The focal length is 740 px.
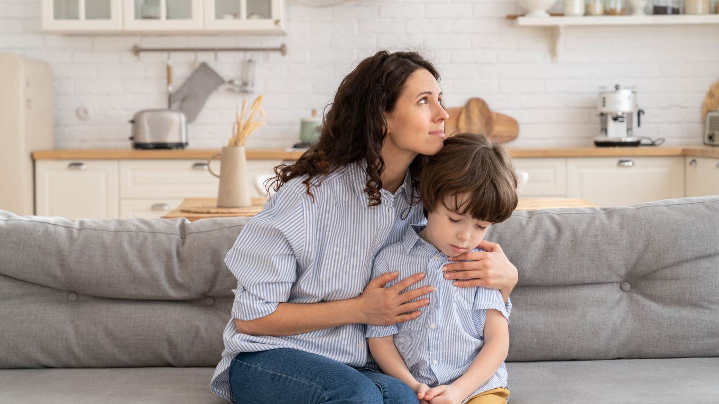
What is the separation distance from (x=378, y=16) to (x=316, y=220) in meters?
3.48

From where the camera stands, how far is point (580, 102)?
482 cm

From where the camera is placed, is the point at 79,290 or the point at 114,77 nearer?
the point at 79,290

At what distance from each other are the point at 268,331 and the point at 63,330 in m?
0.59

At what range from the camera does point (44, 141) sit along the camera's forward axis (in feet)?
15.0

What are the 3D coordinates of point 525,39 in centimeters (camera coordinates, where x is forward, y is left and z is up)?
(480, -108, 106)

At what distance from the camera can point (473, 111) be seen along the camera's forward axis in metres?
4.79

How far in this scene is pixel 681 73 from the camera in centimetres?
479

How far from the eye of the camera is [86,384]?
1667 millimetres

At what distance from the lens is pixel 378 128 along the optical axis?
61.4 inches

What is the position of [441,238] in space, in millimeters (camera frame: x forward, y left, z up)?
(1524, -169, -76)

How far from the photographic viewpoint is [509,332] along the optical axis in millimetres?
1782

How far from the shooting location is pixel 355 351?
156 centimetres

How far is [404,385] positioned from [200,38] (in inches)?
152

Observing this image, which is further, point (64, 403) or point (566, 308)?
point (566, 308)

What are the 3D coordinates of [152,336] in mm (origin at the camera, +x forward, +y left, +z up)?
(1781, 501, -325)

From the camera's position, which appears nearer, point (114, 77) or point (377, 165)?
point (377, 165)

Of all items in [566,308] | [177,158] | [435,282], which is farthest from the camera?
[177,158]

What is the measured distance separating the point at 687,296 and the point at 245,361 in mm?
1081

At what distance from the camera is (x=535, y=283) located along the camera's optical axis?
1.80 metres

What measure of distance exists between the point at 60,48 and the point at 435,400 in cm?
422

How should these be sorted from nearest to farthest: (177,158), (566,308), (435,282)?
(435,282), (566,308), (177,158)

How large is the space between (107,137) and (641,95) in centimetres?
352
